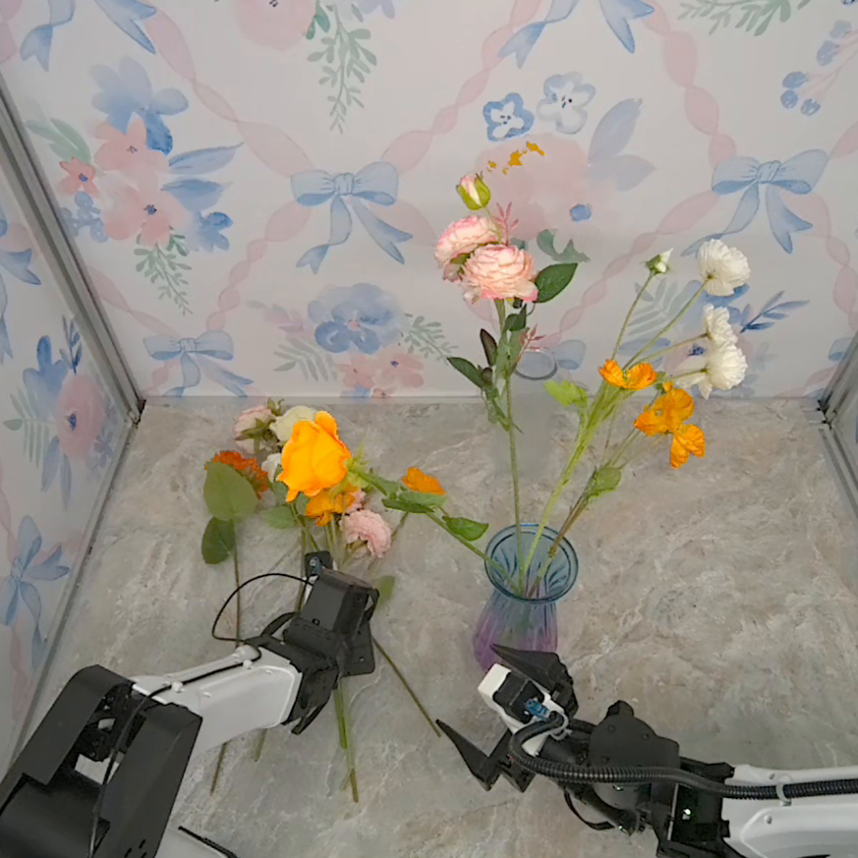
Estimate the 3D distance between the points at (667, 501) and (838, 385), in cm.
38.3
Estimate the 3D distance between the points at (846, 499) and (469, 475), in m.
0.582
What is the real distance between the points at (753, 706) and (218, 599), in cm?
70.7
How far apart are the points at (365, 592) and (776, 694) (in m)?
0.548
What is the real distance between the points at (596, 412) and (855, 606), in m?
0.536
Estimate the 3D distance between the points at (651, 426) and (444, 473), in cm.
47.7
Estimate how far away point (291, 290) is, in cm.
110.8
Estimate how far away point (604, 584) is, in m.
1.017
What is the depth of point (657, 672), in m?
0.937
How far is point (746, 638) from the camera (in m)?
0.968
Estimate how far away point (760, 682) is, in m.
0.931
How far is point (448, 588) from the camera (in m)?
1.016
